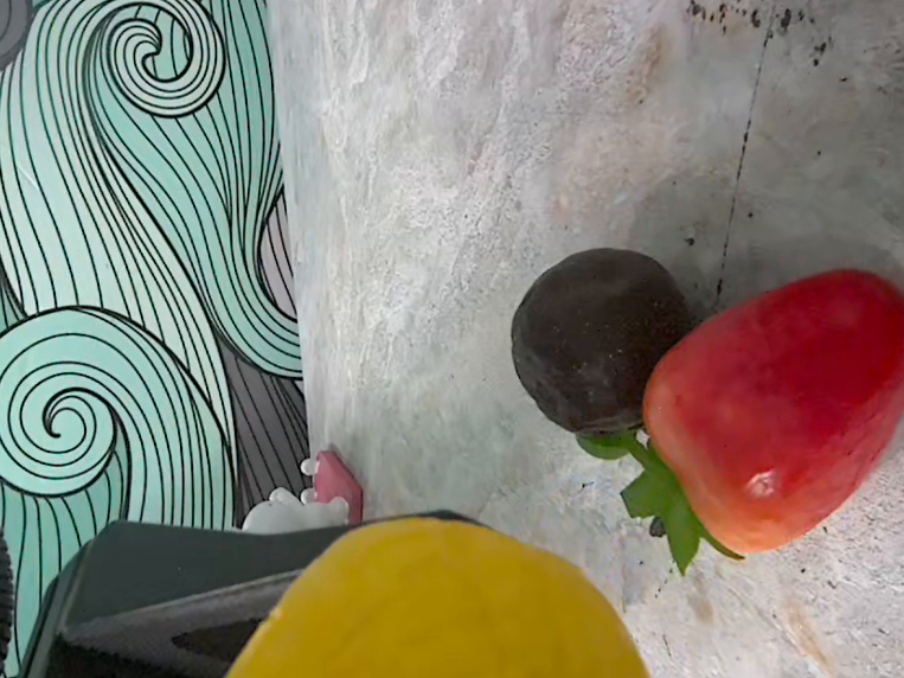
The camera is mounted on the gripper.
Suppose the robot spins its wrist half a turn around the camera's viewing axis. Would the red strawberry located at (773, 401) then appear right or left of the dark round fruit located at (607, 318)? Left.
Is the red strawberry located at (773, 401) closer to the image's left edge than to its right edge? No.
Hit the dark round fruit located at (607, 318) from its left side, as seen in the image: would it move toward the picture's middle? No.
